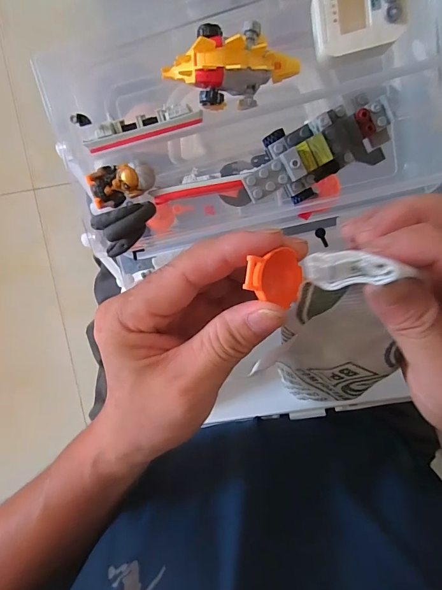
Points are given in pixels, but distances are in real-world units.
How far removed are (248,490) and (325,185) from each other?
213 mm

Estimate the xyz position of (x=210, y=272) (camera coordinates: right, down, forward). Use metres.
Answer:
(-0.005, -0.011, 0.176)

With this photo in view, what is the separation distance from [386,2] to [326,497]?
28.0 cm

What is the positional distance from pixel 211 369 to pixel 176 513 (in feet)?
0.382

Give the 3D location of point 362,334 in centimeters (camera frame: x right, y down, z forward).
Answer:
(8.1, 2.2, 20.7)

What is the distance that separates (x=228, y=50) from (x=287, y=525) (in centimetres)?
26.3

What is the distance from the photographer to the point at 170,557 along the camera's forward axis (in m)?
0.201

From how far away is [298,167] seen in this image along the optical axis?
7.72 inches

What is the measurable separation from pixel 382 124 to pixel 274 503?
0.234 meters

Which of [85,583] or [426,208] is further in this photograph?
[85,583]

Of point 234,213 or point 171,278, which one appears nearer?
point 171,278

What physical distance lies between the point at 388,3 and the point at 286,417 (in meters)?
0.293

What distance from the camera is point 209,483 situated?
25.1cm

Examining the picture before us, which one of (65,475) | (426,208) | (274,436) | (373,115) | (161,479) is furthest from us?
(274,436)

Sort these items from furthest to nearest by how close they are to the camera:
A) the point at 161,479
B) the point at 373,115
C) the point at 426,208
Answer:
the point at 161,479, the point at 373,115, the point at 426,208

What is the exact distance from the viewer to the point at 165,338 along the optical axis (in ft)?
0.631

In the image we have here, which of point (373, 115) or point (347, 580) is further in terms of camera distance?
point (373, 115)

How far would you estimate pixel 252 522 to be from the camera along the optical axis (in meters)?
0.210

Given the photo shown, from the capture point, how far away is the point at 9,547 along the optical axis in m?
0.242

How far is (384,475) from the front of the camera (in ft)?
0.860

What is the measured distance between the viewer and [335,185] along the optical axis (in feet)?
0.841

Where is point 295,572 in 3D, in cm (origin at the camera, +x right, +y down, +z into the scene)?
(3.8, 14.2, 18.5)

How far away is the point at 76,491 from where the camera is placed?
0.229m
